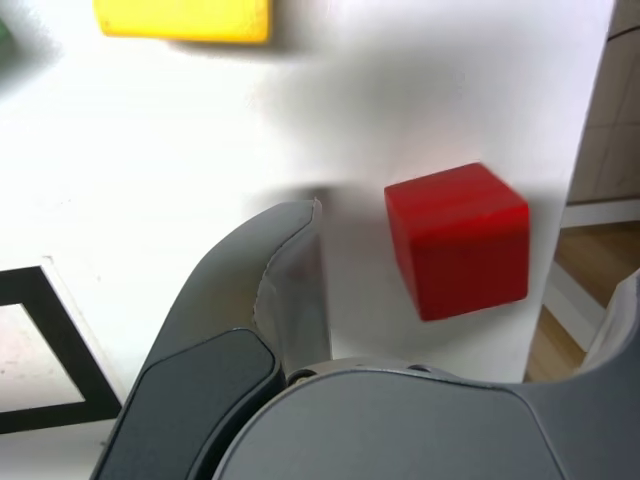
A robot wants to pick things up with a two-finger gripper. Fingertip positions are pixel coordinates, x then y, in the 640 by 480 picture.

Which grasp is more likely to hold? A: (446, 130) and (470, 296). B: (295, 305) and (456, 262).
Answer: A

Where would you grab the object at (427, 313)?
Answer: [[357, 251], [531, 197]]

